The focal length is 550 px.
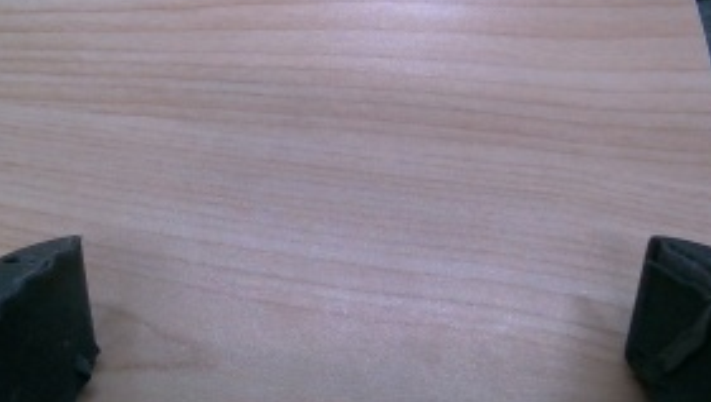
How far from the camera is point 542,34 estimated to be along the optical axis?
136 mm

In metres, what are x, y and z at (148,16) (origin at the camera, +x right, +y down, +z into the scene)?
(-0.051, -0.045, 0.132)

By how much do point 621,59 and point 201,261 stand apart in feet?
0.35

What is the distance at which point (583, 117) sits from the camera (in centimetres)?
12.4

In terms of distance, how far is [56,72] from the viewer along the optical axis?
12.2 centimetres

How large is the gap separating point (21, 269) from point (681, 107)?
133 millimetres

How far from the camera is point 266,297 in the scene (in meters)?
0.10

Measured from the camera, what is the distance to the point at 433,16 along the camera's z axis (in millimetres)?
137

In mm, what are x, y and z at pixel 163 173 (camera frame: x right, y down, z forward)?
(-40, -6, 111)

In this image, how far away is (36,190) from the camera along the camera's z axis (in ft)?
0.35

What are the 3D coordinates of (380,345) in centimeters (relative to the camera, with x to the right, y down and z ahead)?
(0.4, 2.6, 9.7)

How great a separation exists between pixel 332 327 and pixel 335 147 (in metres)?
0.04

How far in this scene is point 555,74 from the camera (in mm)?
130

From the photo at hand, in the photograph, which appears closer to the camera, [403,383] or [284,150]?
[403,383]

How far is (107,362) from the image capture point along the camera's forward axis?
0.303 ft

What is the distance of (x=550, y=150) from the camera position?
0.393 feet

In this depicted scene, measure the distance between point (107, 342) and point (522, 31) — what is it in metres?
0.11

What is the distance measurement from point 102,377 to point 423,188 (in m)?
0.07

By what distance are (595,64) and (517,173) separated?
0.04 m
